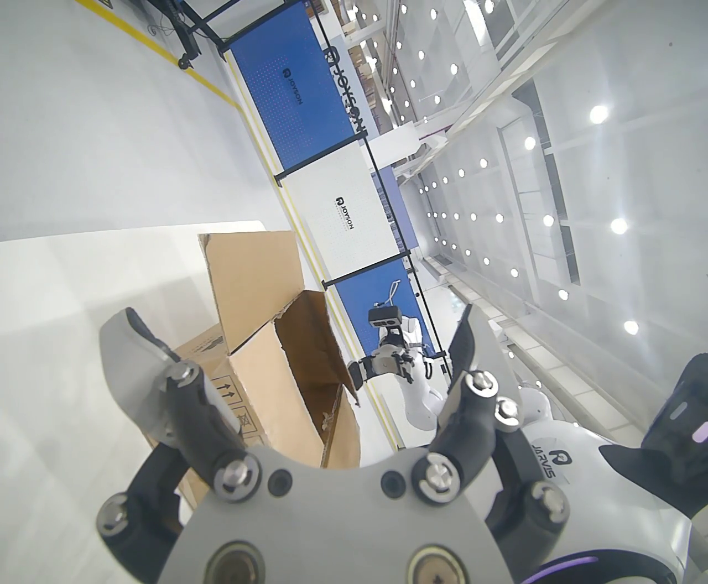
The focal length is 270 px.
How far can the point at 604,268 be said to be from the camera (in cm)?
424.2

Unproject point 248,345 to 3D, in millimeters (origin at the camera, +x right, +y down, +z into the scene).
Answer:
(-100, 55, 294)

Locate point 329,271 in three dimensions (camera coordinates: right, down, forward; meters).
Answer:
(-0.116, -0.311, 3.309)

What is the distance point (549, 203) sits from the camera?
4.844m

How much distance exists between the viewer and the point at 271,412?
29.5 centimetres

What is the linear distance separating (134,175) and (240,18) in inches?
103.43

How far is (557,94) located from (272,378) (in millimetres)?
6215

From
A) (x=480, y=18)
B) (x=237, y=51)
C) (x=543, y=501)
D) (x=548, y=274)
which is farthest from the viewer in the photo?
(x=548, y=274)

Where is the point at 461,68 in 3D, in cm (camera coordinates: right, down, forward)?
(243.8, -452.1, 497.6)

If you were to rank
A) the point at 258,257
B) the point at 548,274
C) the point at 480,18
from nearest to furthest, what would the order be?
the point at 258,257 → the point at 480,18 → the point at 548,274

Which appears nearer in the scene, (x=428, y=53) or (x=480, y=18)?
(x=480, y=18)

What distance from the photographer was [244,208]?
222.1 centimetres

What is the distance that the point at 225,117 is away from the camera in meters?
2.414

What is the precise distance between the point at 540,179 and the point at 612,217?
4.850ft

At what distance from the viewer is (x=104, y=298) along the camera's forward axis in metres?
0.318

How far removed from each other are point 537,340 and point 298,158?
6.428 meters

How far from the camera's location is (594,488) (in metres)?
0.367

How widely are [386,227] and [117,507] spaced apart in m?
3.137

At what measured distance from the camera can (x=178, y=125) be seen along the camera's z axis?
5.499ft

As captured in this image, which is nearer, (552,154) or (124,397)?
(124,397)

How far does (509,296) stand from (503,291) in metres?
0.196

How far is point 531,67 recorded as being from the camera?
406.8 cm

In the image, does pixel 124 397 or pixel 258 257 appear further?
pixel 258 257
